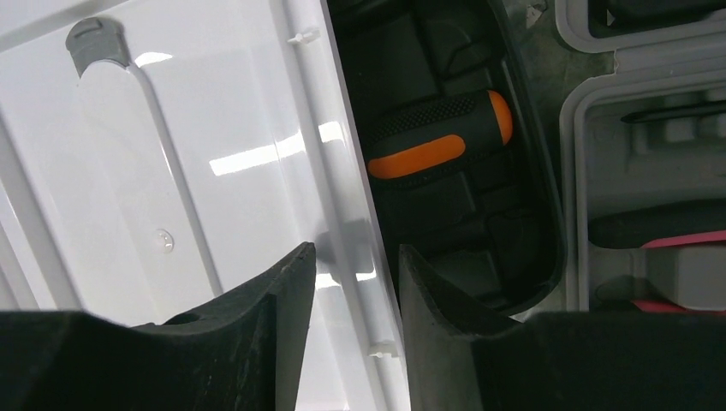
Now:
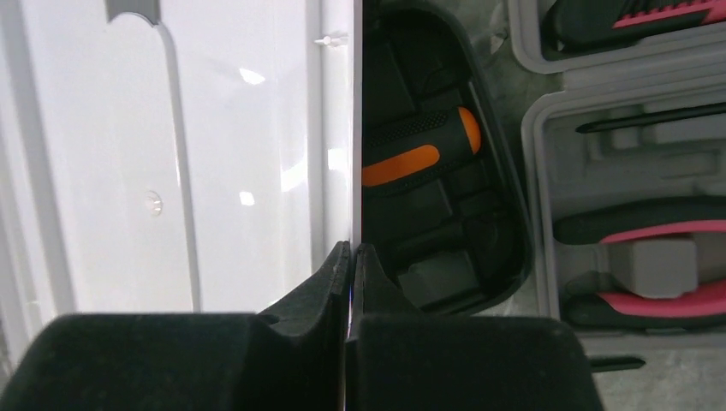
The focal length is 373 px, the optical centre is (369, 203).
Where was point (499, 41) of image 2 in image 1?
[537, 13]
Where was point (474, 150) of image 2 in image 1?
[505, 140]
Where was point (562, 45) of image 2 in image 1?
[612, 19]
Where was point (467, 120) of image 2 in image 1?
[498, 106]
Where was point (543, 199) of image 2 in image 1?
[579, 197]
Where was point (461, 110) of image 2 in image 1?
[491, 95]
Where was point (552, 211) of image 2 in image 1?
[588, 210]
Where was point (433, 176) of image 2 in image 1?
[457, 169]
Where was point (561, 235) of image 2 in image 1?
[596, 238]
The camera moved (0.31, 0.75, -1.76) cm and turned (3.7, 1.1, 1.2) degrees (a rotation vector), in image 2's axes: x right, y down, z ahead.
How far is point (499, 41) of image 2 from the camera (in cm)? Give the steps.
Same point in image 1: (537, 13)
Lens distortion: small
Without the rotation = (537, 13) rotated by (-3.7, -1.1, -1.2) degrees = (520, 41)
Disparity in x = 520 - 499 = 21 px
Pixels from centre = 520 - 369 = 151 px
Depth = (focal length × move right - pixels from centre × move ahead) / disparity = (373 × 0.31 - 151 × (-1.76)) / 21 = (115.63 - (-265.76)) / 21 = 381.39 / 21 = 18.2 cm
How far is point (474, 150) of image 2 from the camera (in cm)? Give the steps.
Same point in image 1: (505, 140)
Lens distortion: small
Without the rotation = (505, 140) rotated by (-3.7, -1.1, -1.2) degrees = (495, 162)
Disparity in x = 495 - 474 = 21 px
Pixels from centre = 495 - 369 = 126 px
Depth = (focal length × move right - pixels from centre × move ahead) / disparity = (373 × 0.31 - 126 × (-1.76)) / 21 = (115.63 - (-221.76)) / 21 = 337.39 / 21 = 16.1 cm
